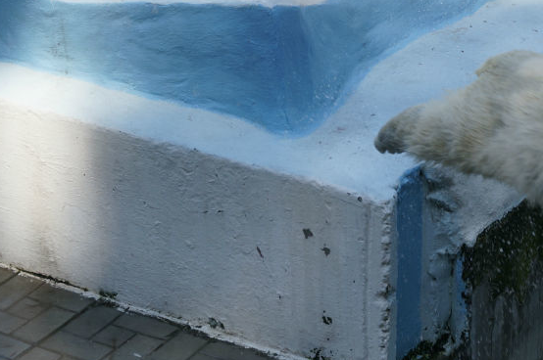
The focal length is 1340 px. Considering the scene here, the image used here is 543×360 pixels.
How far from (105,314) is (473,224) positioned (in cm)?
124

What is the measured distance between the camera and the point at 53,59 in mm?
4485

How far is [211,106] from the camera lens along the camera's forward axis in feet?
13.9

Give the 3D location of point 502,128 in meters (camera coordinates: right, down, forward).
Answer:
(0.63, -0.14, 3.61)

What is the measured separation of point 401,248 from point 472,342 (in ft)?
1.83

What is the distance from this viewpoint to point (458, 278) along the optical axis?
4116mm

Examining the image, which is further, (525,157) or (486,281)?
(486,281)

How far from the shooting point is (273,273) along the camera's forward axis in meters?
4.07

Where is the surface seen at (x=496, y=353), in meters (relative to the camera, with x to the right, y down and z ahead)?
(0.74, 0.58, 4.39)

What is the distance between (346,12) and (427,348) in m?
1.12

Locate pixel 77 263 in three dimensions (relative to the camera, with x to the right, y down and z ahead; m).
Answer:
(-0.64, 0.28, 4.48)

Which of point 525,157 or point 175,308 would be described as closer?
point 525,157

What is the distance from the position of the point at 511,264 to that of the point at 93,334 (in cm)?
137

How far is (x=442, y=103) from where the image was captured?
3.79m

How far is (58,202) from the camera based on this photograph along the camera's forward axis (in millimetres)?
4408

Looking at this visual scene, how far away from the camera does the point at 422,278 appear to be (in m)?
4.02

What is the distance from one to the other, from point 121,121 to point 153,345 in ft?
2.33

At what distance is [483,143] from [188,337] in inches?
47.8

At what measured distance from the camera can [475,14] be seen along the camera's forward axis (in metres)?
4.82

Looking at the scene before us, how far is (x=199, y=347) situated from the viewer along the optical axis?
420 cm
